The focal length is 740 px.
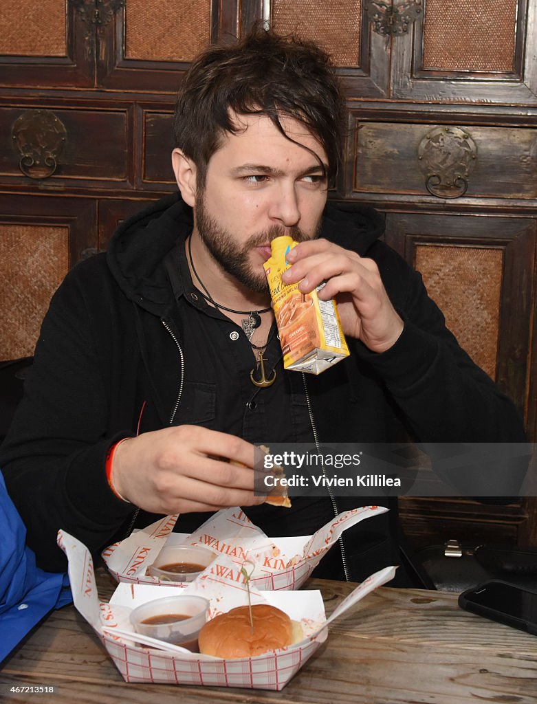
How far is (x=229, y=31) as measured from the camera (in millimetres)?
2092

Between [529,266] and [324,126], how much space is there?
3.42 feet

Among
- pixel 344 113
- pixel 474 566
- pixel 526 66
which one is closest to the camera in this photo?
pixel 474 566

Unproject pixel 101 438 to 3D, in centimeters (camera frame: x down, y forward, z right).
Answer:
(15, 129, -29)

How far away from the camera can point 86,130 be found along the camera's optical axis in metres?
2.18

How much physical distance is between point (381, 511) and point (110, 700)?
356 mm

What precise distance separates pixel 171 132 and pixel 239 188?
0.94 meters

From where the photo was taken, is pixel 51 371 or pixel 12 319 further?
pixel 12 319

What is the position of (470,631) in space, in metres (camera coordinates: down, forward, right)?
(0.32, 0.85, 0.23)

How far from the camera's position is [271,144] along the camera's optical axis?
1.25 m

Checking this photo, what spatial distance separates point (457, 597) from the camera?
93 centimetres

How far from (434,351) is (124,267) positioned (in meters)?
0.56

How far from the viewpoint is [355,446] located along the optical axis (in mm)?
1385

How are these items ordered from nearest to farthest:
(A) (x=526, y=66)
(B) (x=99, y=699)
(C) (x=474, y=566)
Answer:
(B) (x=99, y=699) → (C) (x=474, y=566) → (A) (x=526, y=66)

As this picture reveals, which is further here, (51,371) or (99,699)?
(51,371)

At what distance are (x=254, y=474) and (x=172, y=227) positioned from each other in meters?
0.72

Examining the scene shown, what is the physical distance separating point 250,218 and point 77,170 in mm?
1117

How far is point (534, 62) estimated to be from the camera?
6.64 ft

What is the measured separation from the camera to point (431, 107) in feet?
6.76

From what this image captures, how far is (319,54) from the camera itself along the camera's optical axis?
1403 mm

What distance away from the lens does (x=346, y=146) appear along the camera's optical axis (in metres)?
2.09

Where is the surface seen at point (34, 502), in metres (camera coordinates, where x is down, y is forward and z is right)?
(0.20, 1.00, -0.32)

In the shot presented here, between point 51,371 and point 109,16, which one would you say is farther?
point 109,16
